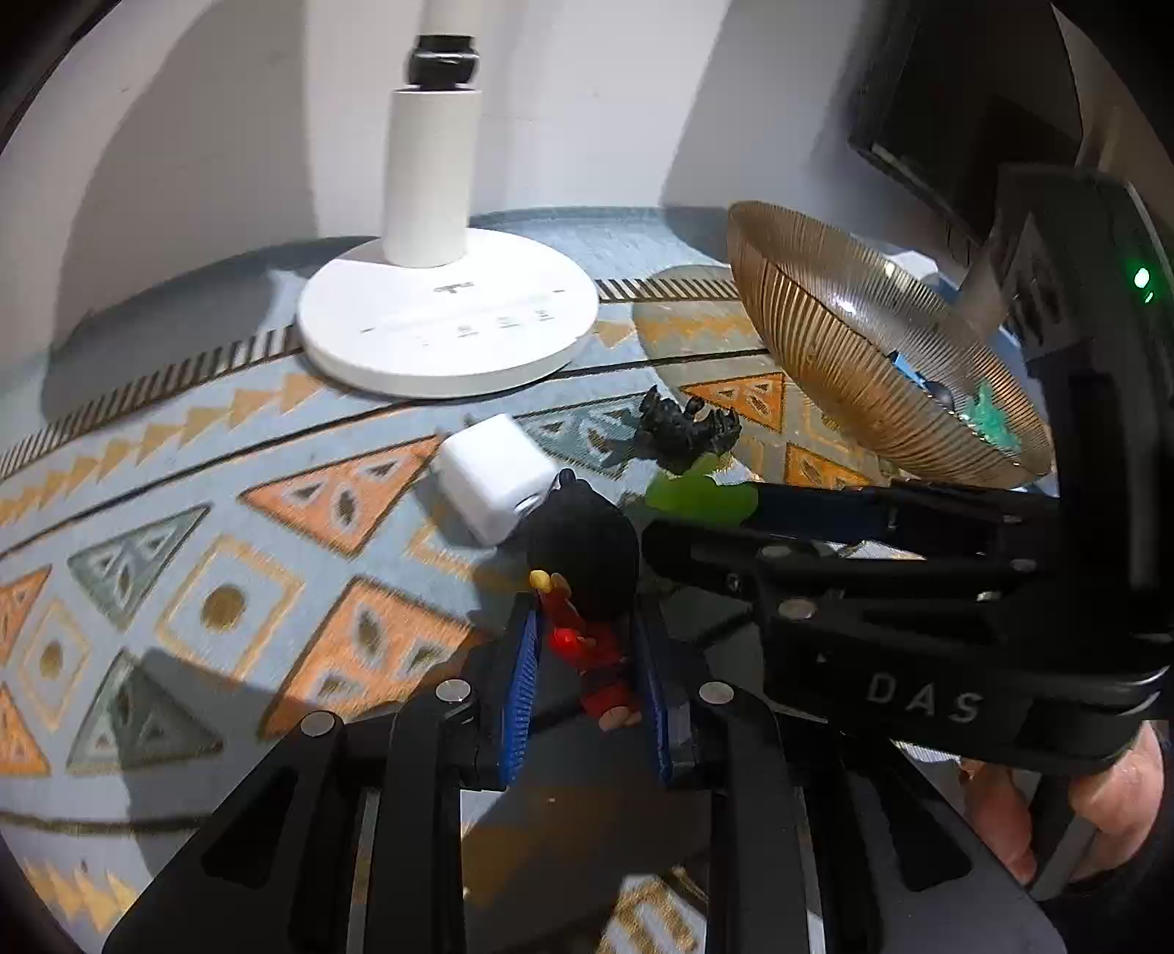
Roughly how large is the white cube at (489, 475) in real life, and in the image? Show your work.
Physical size ~ 3.2 cm
Endpoints: (455, 510), (527, 436)
Size in the image = sqrt((527 - 455)**2 + (510 - 436)**2) = 103 px
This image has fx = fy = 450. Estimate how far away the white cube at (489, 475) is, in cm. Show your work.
Distance = focal length * physical size / size in the image = 450 * 3.2 / 103 = 14.0 cm
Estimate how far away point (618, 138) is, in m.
0.26
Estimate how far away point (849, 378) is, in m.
0.16
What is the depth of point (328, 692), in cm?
10.4
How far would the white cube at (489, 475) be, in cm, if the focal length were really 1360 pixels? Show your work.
Distance = focal length * physical size / size in the image = 1360 * 3.2 / 103 = 42.3 cm
